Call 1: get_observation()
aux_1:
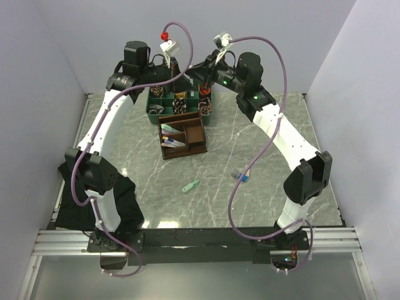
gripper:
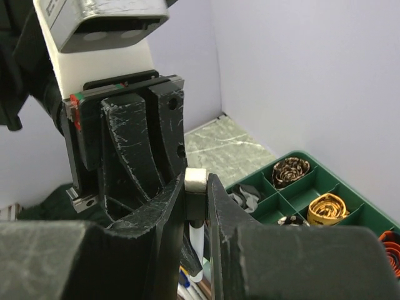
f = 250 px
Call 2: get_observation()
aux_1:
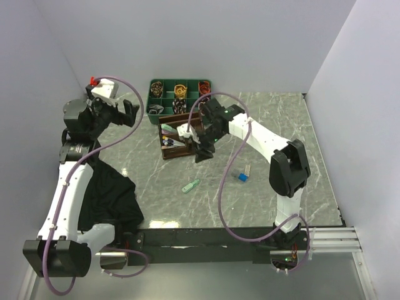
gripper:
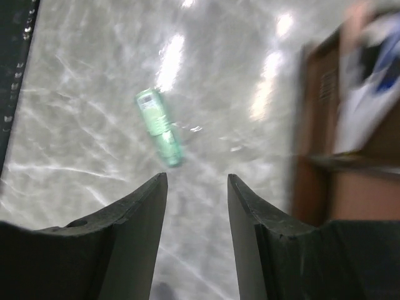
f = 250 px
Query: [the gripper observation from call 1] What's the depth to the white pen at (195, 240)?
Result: ~16cm
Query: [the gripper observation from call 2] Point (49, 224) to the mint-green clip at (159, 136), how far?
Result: ~18cm
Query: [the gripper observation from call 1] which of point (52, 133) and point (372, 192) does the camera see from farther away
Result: point (52, 133)
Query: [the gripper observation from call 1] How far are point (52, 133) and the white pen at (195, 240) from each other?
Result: ~65cm
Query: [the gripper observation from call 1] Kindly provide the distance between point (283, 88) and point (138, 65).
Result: ~48cm
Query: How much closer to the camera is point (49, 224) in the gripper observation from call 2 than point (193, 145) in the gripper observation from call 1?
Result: 49cm
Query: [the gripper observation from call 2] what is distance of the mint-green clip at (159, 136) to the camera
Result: ~26cm
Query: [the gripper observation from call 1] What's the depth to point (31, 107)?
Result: ~59cm
